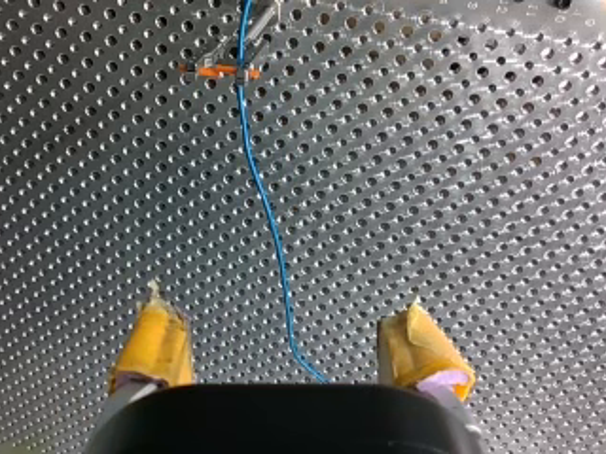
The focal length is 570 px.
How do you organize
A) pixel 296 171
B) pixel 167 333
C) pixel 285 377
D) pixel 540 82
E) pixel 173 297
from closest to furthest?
1. pixel 167 333
2. pixel 540 82
3. pixel 296 171
4. pixel 173 297
5. pixel 285 377

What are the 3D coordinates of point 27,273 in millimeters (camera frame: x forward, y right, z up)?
(567, -279, -47)

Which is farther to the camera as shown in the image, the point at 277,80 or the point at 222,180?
the point at 222,180

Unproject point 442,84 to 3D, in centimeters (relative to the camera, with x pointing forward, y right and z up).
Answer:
(43.4, 10.3, 10.6)

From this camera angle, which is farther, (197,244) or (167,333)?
(197,244)

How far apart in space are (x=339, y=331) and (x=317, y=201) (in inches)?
5.79

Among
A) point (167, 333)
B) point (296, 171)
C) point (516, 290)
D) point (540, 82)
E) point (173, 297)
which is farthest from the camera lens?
point (173, 297)

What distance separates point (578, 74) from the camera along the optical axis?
0.422 meters

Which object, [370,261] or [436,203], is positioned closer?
[436,203]

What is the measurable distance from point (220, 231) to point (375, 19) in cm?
22.4

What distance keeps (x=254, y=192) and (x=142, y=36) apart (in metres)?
0.152

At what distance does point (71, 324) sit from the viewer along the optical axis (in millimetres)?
596

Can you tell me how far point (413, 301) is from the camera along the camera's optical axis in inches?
21.11

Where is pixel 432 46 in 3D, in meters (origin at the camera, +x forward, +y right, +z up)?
(0.421, 0.093, 0.130)

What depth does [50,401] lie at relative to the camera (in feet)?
2.179

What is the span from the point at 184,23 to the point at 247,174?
12.9 centimetres

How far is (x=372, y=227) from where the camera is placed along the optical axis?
501mm

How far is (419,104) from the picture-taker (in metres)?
0.443

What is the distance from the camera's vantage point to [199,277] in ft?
1.794

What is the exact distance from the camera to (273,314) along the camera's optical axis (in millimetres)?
562

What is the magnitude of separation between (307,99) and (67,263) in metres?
0.293

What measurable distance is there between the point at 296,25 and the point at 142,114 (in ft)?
0.478

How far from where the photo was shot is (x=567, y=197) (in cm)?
46.9
